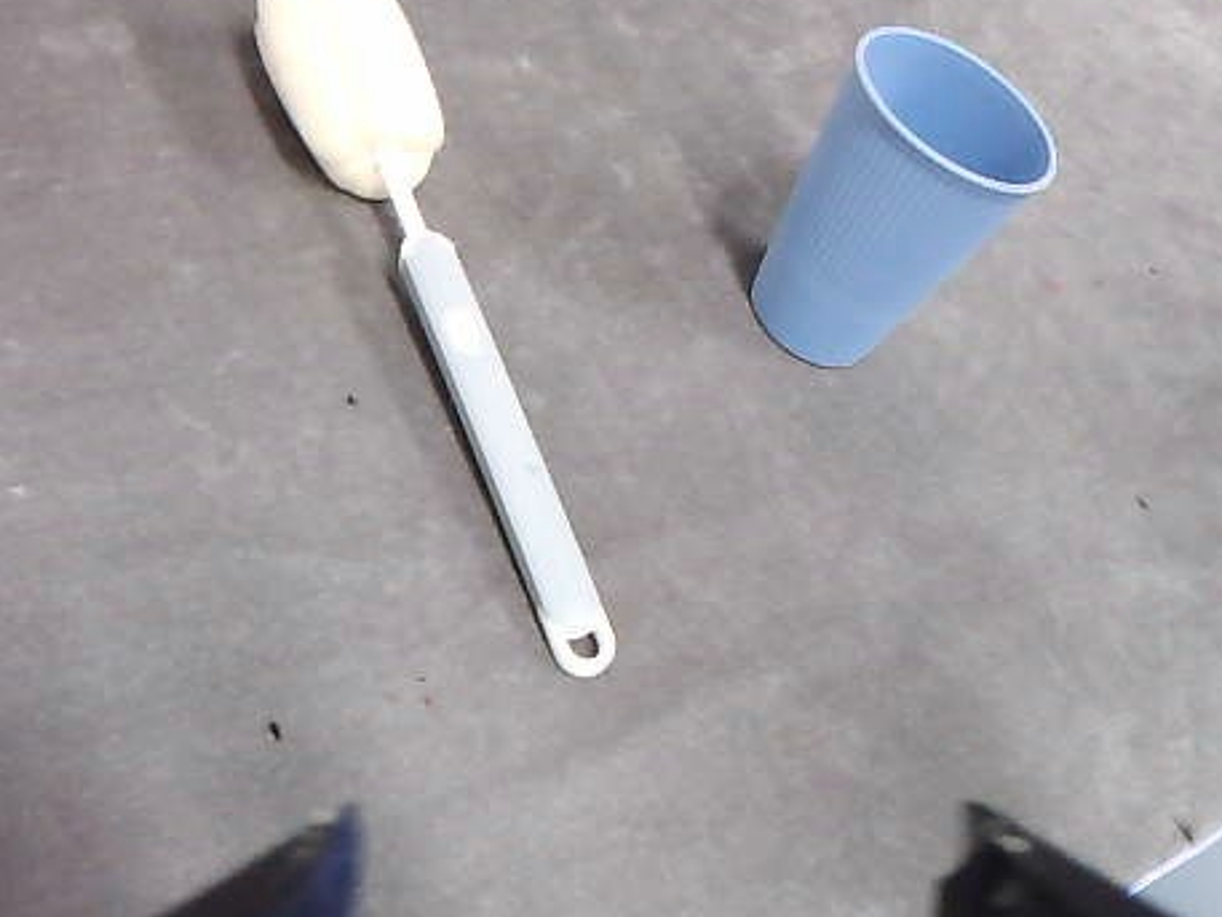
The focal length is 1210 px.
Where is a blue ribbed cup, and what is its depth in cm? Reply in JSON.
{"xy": [934, 175], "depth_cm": 41.5}
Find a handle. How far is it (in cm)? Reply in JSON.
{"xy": [528, 506], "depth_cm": 37.9}
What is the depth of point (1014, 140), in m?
0.463
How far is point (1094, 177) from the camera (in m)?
0.686
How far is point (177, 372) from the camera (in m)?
0.370
